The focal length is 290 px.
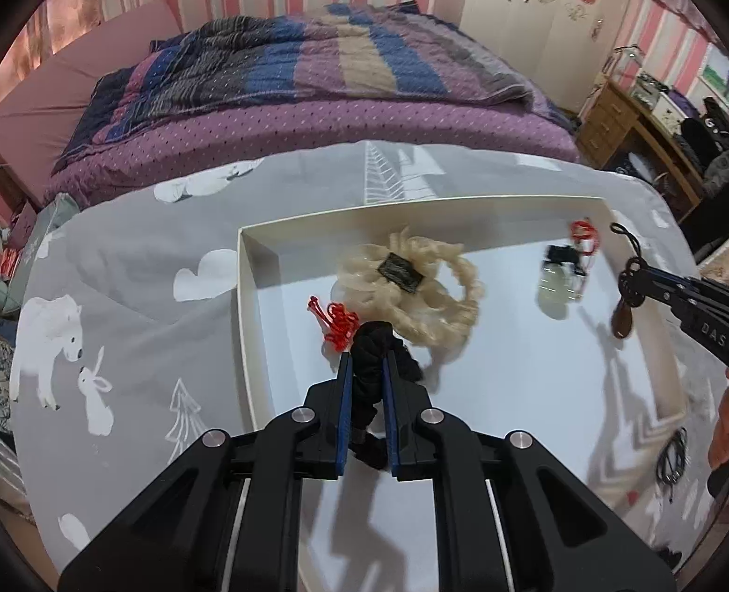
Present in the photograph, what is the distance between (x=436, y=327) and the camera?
15.5 cm

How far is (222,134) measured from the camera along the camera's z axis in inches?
26.41

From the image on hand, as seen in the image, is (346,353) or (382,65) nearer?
(346,353)

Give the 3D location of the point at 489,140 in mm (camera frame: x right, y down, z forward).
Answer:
(408, -507, 785)

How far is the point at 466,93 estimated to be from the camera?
734 mm

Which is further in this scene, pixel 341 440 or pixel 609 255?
pixel 609 255

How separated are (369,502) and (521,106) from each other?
47.03 inches

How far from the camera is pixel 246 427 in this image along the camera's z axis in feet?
0.457

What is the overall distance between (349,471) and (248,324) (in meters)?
0.095

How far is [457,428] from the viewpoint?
71 mm

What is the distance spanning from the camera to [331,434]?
0.074 m

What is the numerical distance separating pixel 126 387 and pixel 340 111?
0.830m

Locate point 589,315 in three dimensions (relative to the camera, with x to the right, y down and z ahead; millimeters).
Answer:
(186, 18, 186)

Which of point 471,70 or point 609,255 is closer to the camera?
point 609,255

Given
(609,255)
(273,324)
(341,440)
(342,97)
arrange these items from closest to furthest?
1. (341,440)
2. (273,324)
3. (609,255)
4. (342,97)

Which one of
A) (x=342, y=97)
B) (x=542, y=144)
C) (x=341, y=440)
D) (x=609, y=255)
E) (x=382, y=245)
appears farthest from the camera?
(x=542, y=144)

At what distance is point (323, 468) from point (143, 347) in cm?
16.0

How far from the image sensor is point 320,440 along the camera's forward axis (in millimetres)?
72

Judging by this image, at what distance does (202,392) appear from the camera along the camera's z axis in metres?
0.144

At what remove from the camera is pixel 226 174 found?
0.694ft

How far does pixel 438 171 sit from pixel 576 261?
0.138 m

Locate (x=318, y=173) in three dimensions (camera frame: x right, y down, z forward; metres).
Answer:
(-0.037, -0.098, 0.216)

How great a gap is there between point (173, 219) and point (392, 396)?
21.2 centimetres
